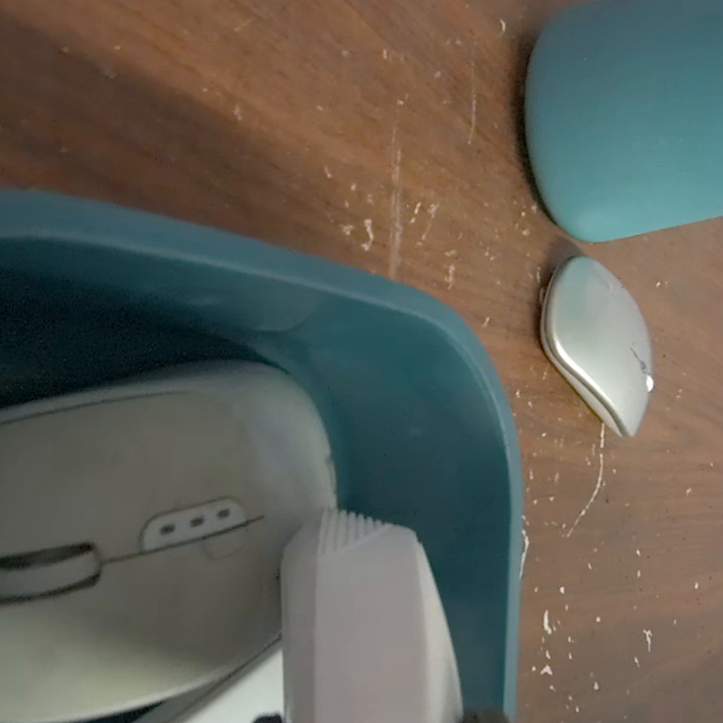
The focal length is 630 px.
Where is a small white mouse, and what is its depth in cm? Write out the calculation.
Pixel: (94, 520)
Endpoints: (79, 394), (150, 702)
Span in the image = √((150 - 79)² + (702 - 394)²) = 316 px
Physical span ≈ 5.6 cm
Depth = focal length · physical span / span in the image = 630 · 5.6 / 316 = 11.2 cm
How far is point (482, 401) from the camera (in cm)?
15.1
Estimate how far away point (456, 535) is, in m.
0.17
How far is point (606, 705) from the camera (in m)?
0.36
